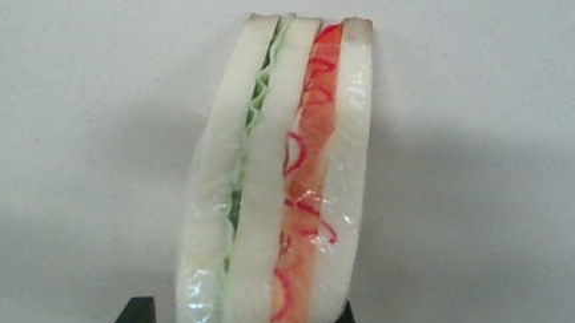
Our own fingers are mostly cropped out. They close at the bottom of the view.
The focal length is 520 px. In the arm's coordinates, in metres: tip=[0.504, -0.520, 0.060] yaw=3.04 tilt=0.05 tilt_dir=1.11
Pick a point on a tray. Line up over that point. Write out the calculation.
Tray: at (11, 96)
Spot straight below the gripper: (242, 320)
Error right in the picture ≈ -0.095 m
Error up in the picture ≈ 0.067 m
Picture right, in the arm's axes = (cos(yaw), sin(yaw)) = (cos(3.04), sin(3.04)) = (-0.995, 0.101)
Picture up, in the arm's axes = (-sin(yaw), cos(yaw)) = (-0.101, -0.995)
Move = error right * picture right + error up * picture up = -0.095 * (-0.995, 0.101) + 0.067 * (-0.101, -0.995) = (0.088, -0.076) m
Goal = tip + move = (0.504, -0.520) + (0.088, -0.076) = (0.592, -0.596) m
Distance to move = sqrt(0.088^2 + (-0.076)^2) = 0.116 m
Lined up to begin with (within 0.02 m)? 0.116 >= 0.02, so no
